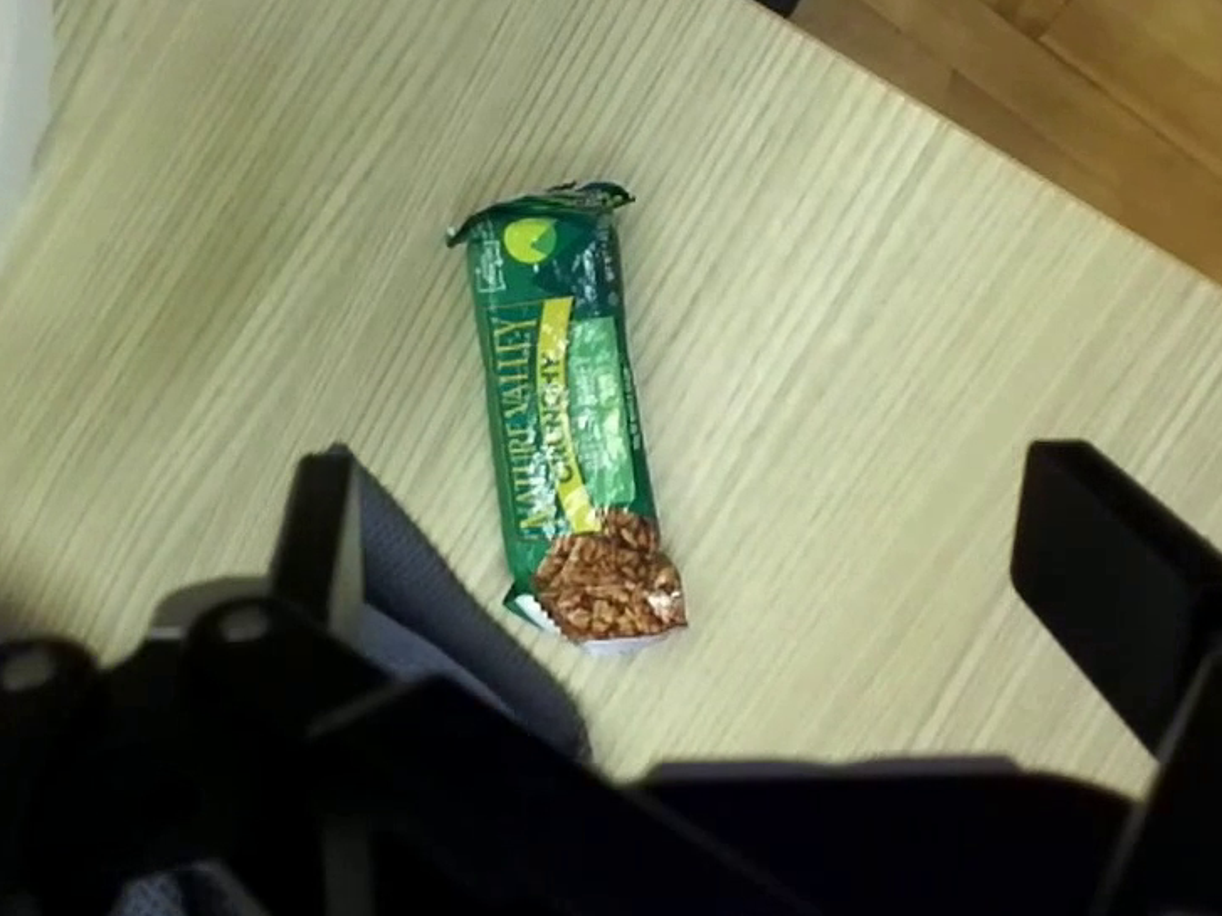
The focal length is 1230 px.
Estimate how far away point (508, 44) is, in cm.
35.8
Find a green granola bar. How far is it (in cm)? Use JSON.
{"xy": [567, 392], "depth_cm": 34.5}
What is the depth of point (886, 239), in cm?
35.8
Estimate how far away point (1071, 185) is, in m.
1.050
